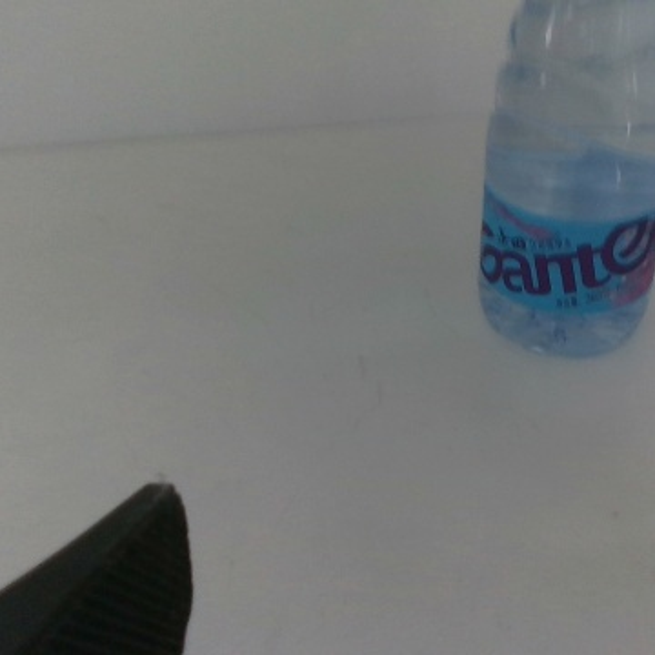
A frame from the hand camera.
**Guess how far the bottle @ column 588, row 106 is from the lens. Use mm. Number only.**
252

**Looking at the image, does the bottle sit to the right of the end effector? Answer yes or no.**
Yes

